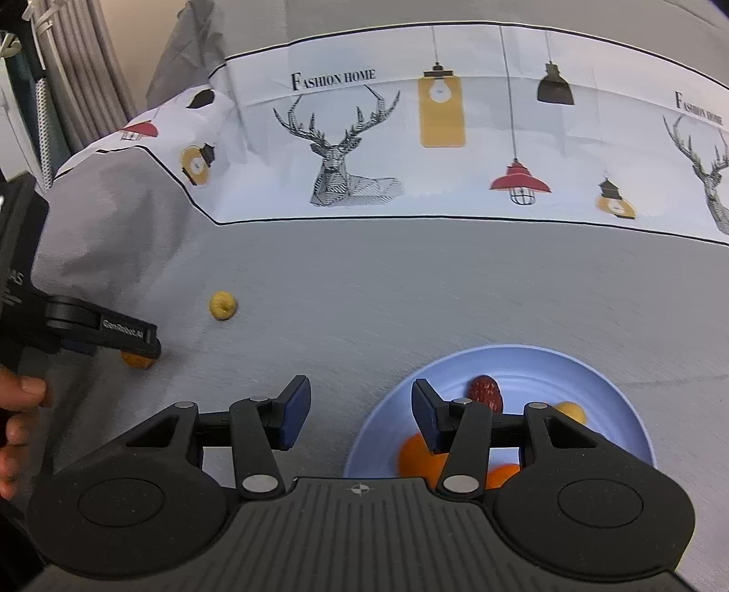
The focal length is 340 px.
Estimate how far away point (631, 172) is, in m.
0.345
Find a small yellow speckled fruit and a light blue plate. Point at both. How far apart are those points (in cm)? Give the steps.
Small yellow speckled fruit: at (223, 305), depth ~ 31.0 cm
Light blue plate: at (527, 373), depth ~ 21.9 cm
Gap in the image plane ~ 25.5 cm
Depth gap = 31.0 - 21.9 = 9.1 cm
Total distance = sqrt(gap in the image plane**2 + depth gap**2) = sqrt(25.5**2 + 9.1**2) = 27.1 cm
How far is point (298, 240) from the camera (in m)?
0.392
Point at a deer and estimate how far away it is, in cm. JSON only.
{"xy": [335, 188], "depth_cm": 44.7}
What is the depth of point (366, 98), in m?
0.434
